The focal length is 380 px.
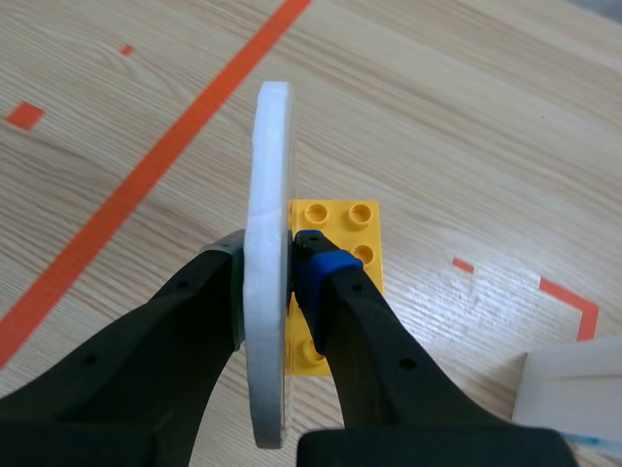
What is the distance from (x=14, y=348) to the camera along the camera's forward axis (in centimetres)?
21.0

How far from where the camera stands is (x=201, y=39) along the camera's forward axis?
12.38 inches

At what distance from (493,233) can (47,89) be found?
0.345 meters

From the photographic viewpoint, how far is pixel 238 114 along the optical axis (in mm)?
289

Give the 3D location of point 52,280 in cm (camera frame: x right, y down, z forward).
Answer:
(-15.9, 3.0, 22.7)

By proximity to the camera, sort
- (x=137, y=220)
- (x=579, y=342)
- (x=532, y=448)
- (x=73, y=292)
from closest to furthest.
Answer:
(x=532, y=448) < (x=579, y=342) < (x=73, y=292) < (x=137, y=220)

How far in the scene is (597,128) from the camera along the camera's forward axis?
1.063 ft

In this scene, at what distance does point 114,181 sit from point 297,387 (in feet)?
0.595

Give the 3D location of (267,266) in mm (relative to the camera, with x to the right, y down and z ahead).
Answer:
(-10, 7, 79)

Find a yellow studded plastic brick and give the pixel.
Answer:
(340, 219)

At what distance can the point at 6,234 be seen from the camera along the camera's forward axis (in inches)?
9.21

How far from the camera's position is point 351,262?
10.0cm

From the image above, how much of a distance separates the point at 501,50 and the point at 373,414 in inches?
15.13

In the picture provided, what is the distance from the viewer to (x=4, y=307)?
0.714ft

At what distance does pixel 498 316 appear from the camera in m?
0.250

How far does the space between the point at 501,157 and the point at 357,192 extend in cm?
12.5

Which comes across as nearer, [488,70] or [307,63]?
[307,63]

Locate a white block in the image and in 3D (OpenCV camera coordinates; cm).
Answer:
(573, 390), at (13.0, 8.1, 19.0)

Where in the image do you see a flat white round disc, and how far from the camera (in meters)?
[267,146], 0.086 meters

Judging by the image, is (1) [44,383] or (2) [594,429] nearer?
(1) [44,383]
